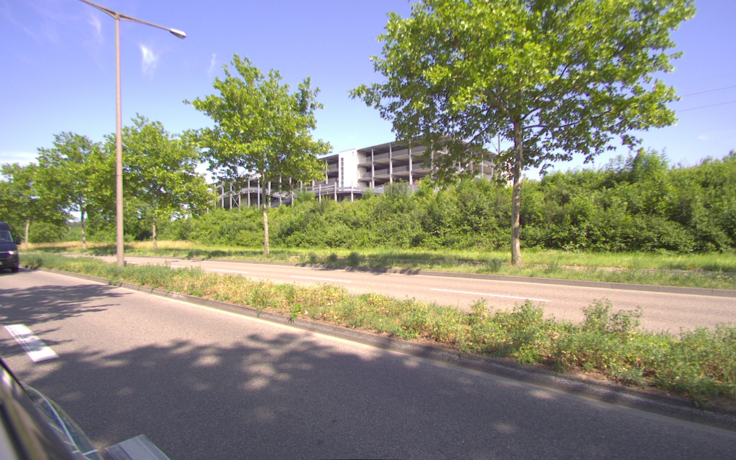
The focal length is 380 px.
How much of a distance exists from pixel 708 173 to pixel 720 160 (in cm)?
382

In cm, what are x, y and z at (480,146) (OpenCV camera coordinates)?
(486, -328, 1571)

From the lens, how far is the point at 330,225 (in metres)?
40.1

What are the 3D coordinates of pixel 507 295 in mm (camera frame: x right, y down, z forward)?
(3445, 1547, 9073)

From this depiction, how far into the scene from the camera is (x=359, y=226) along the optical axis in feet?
119

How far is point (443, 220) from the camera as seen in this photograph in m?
29.4

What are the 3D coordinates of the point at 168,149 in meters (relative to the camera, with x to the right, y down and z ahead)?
(-16.63, -6.64, 32.87)

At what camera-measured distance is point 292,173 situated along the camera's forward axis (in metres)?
23.1

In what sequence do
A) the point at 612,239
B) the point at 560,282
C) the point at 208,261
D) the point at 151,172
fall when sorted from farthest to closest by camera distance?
the point at 151,172
the point at 208,261
the point at 612,239
the point at 560,282

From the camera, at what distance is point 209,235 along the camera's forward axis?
59.0 meters

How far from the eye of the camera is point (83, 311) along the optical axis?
8036mm

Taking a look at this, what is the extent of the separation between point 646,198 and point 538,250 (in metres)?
6.56

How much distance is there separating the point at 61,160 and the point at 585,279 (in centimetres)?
5086

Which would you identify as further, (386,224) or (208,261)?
(386,224)

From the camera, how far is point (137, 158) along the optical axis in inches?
1242

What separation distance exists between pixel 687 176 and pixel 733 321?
2159 cm

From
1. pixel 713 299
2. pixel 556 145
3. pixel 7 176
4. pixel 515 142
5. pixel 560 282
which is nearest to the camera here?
pixel 713 299

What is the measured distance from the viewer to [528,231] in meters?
24.2

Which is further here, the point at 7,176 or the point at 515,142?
the point at 7,176

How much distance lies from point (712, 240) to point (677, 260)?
13.2 ft

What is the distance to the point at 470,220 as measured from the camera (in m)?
28.4

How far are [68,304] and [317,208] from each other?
3672 cm

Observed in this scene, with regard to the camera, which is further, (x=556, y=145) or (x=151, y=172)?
(x=151, y=172)
